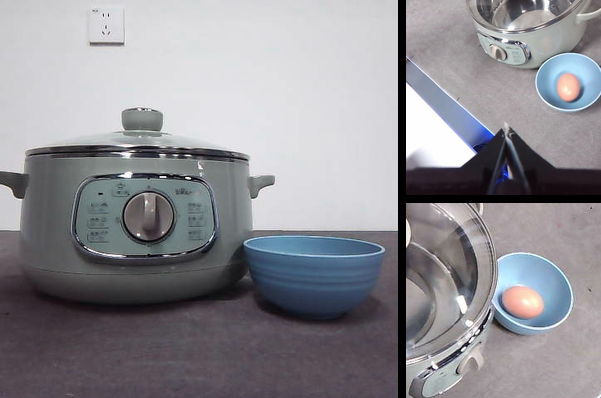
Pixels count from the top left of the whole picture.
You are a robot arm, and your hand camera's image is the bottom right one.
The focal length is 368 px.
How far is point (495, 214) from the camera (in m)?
0.599
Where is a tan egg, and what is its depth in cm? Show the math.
Pixel: (522, 301)
Opposite edges: (502, 292), (542, 311)
Span in the image = √((542 - 502)² + (311 - 292)²) = 44 px
Real span ≈ 6.1 cm
Depth = focal length · real span / span in the image = 368 · 6.1 / 44 = 51.0 cm
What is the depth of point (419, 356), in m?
0.318
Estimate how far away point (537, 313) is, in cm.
51.6
